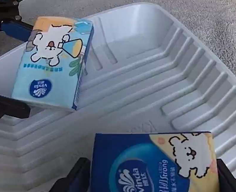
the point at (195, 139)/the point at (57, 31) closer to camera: the point at (195, 139)
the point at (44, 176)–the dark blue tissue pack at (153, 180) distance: 0.083 m
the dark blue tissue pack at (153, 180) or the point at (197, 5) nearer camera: the dark blue tissue pack at (153, 180)
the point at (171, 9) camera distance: 0.229 m
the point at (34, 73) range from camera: 0.131 m
